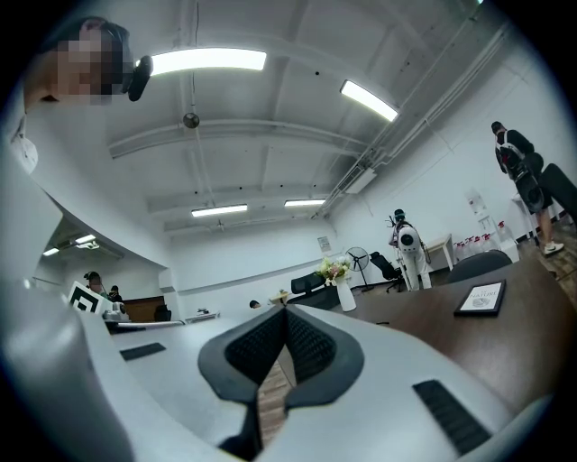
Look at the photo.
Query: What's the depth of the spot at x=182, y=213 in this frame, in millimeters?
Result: around 2914 millimeters
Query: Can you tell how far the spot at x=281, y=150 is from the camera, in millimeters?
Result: around 2460 millimeters
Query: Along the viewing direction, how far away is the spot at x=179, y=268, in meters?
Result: around 3.080 meters
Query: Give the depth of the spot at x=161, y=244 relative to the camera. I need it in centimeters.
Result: around 266.1 centimeters
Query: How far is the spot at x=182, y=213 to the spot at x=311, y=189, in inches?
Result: around 138.9 inches
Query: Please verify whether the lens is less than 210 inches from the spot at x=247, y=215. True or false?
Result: true
